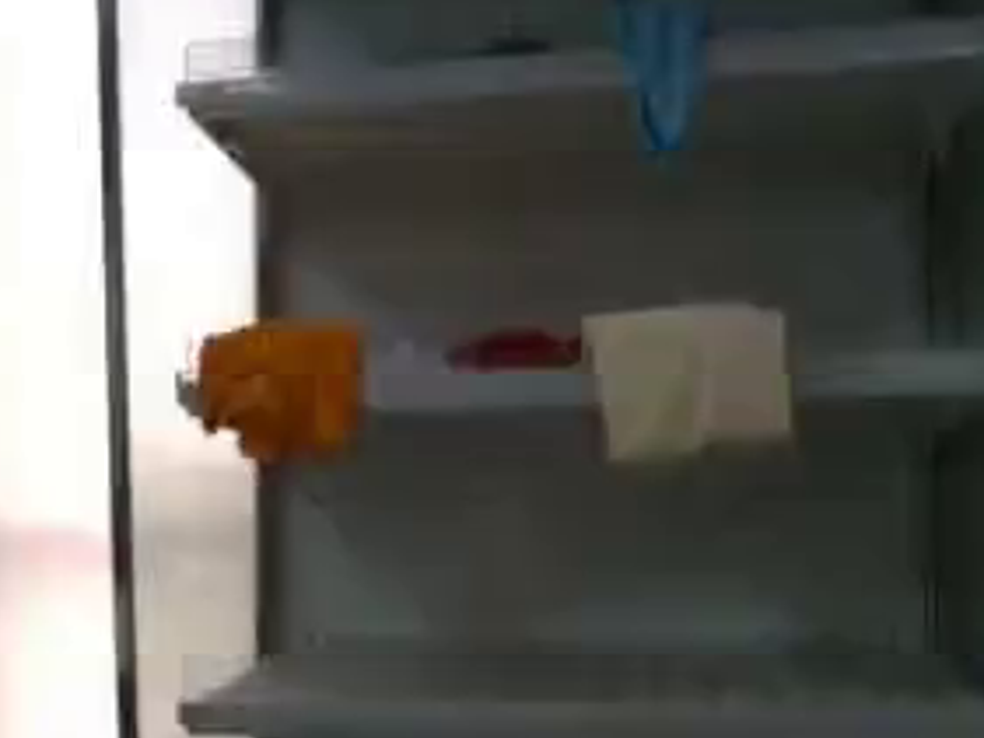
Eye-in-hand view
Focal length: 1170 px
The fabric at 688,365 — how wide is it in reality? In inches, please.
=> About 8 inches.
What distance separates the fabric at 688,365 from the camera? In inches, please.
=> It's about 47 inches away.
